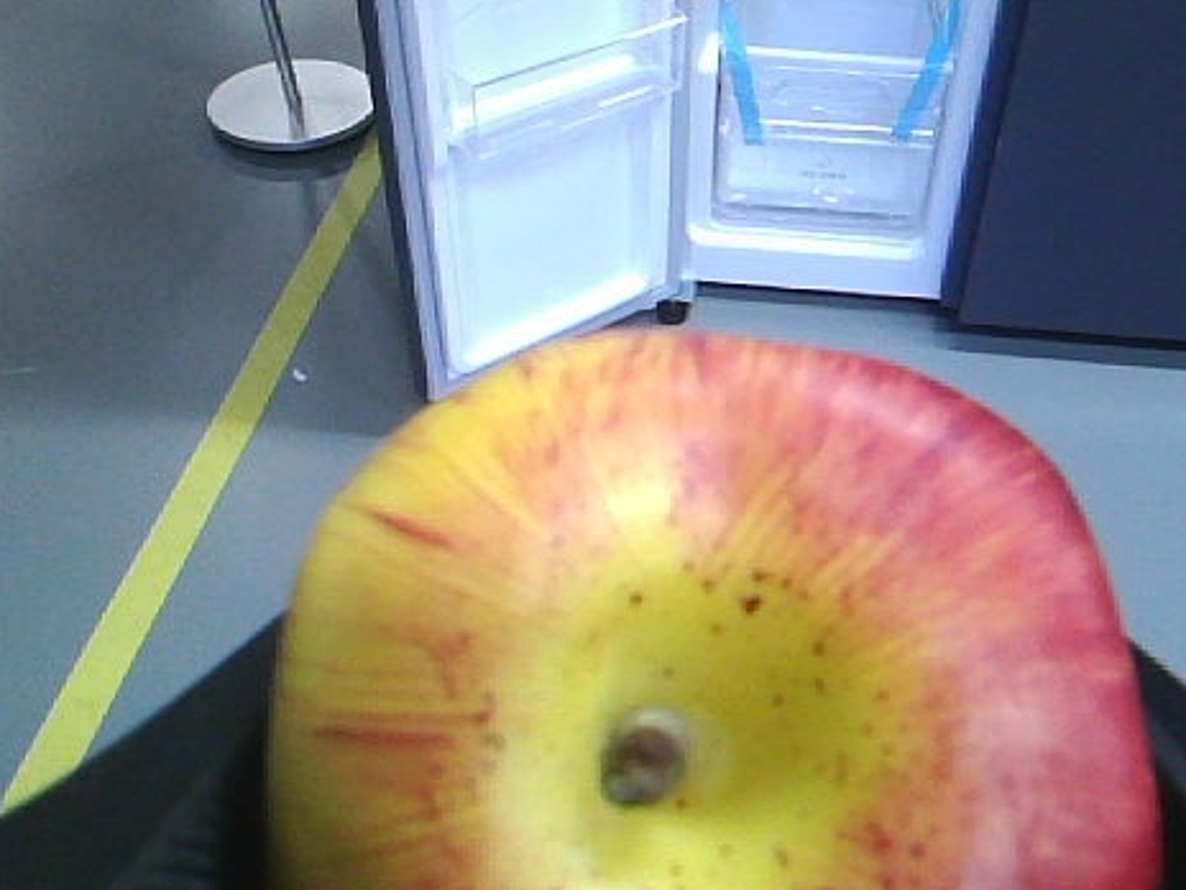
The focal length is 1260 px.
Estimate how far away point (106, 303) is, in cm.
177.2
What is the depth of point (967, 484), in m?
0.091
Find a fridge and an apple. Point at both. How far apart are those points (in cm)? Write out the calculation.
Fridge: at (681, 34), depth ≈ 144.0 cm
Apple: at (709, 681), depth ≈ 8.6 cm
Offset across the image ≈ 41.0 cm
Depth offset = 144.0 - 8.6 = 135.4 cm
Straight-line distance = sqrt(offset across the image^2 + depth offset^2) = sqrt(41.0^2 + 135.4^2) = 141.5 cm
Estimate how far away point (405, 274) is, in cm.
144.4
